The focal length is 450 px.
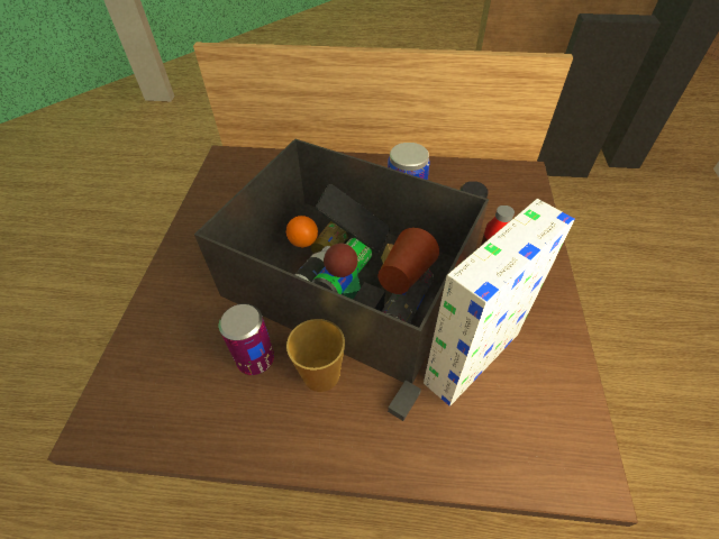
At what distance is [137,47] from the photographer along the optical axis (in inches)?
88.25

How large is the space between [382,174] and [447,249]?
7.98 inches

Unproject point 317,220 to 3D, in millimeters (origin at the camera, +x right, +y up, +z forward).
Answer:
(-93, 108, 983)

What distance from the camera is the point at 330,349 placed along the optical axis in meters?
0.739

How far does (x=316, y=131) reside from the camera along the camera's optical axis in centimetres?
120.4

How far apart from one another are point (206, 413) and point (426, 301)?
1.400 ft

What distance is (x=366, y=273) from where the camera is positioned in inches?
34.84

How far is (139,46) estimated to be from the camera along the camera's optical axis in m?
2.236

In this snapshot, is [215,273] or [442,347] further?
[215,273]

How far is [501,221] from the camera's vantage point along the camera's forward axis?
2.575 ft

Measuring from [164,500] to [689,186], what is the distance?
91.08 inches

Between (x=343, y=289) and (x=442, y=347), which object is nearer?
(x=442, y=347)

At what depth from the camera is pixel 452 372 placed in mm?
640

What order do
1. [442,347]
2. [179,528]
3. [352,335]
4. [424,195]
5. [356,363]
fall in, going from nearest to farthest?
[442,347] < [352,335] < [356,363] < [424,195] < [179,528]

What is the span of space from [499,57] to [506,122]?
0.171m

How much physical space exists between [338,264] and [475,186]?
1.061ft

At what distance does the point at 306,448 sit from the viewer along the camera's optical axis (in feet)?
2.209

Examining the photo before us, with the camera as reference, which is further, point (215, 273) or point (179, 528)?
point (179, 528)

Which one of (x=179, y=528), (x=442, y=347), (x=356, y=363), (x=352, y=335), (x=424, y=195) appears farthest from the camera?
(x=179, y=528)

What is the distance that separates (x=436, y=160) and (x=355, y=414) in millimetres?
683

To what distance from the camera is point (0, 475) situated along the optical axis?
1.226m

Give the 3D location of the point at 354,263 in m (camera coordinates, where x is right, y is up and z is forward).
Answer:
(-0.008, 0.010, 0.724)

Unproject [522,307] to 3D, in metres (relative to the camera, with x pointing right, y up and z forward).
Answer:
(0.246, -0.057, 0.671)
